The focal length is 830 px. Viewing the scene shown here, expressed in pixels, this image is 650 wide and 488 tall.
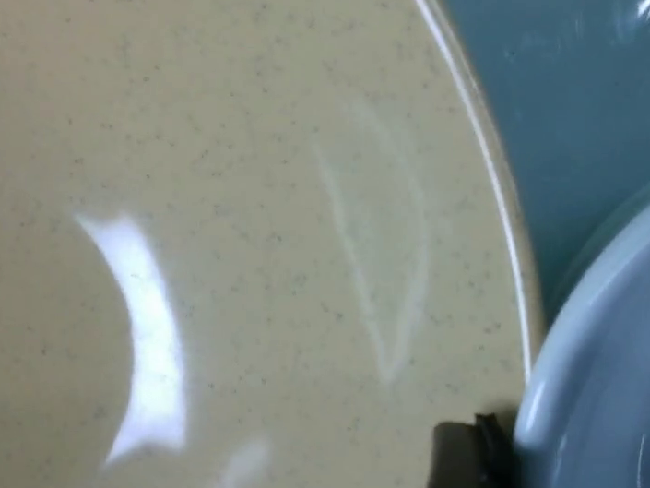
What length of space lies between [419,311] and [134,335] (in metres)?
0.071

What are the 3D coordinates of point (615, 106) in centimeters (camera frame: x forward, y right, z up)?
(23.1, 8.1, 3.8)

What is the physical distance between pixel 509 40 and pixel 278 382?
0.418 feet

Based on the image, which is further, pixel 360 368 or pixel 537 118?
pixel 537 118

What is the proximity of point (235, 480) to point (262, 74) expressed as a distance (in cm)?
8.3

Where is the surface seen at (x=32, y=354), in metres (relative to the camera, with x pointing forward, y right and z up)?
(0.191, -0.066, -0.025)

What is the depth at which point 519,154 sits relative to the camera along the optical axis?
0.780 ft

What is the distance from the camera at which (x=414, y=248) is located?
147 millimetres

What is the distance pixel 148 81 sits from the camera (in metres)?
0.166

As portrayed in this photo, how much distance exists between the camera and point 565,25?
0.235m

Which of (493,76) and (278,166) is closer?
(278,166)

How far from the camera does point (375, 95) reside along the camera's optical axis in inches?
5.64

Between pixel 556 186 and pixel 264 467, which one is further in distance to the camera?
pixel 556 186

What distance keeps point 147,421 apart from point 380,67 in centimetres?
9.5

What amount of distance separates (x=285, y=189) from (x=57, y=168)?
0.053m

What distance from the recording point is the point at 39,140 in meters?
0.180

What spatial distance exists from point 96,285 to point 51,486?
47mm

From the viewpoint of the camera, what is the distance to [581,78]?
233 millimetres

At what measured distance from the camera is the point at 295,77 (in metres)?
0.151

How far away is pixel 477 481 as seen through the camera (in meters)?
0.096

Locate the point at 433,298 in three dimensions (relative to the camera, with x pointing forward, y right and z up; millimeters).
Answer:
(146, 19, -10)
